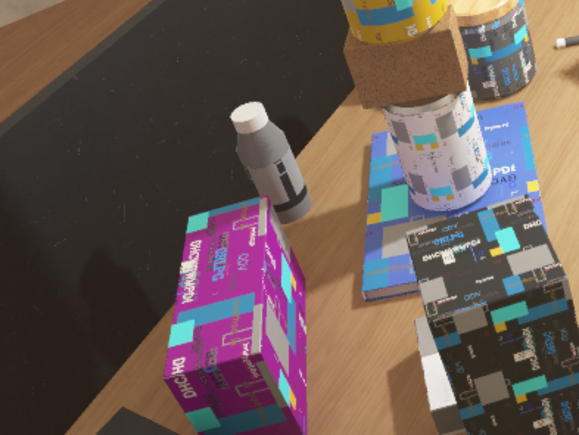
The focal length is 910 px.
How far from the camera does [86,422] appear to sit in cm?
75.2

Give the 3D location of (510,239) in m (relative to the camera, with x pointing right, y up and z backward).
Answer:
(0.113, -0.012, -0.458)

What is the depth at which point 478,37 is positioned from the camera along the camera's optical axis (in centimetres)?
85.7

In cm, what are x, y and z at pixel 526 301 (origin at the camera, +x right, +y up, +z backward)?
(11.4, -4.1, -43.1)

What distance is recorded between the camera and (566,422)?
486mm

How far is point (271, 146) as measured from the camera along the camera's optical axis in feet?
2.68

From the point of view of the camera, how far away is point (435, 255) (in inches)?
18.45

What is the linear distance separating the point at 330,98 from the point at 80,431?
23.77 inches

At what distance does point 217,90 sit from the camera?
3.395ft

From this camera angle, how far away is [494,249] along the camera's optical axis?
0.46 metres

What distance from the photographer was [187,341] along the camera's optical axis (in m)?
0.63
